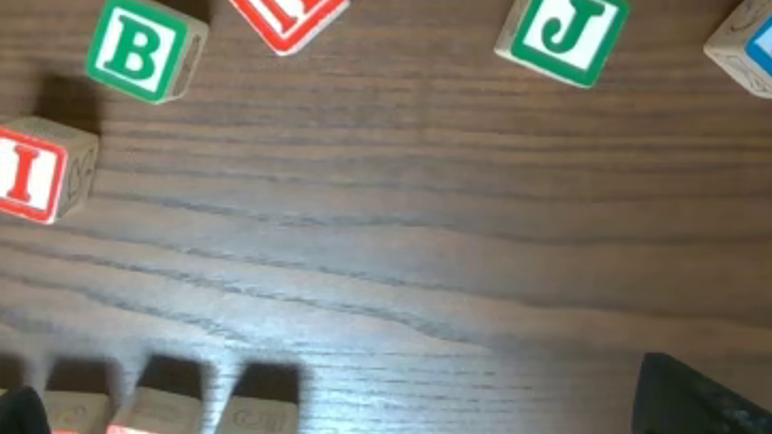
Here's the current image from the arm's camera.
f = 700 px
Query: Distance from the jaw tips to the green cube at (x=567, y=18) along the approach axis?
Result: 15.1 centimeters.
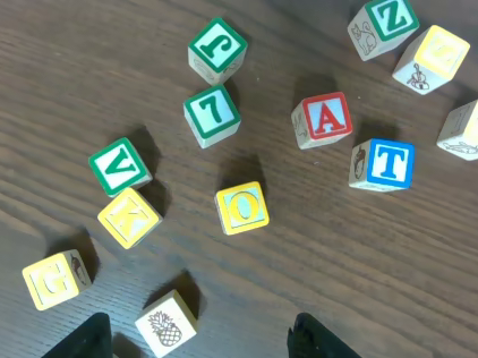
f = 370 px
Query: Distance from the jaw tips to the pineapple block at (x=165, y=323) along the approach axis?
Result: 10.9 centimeters.
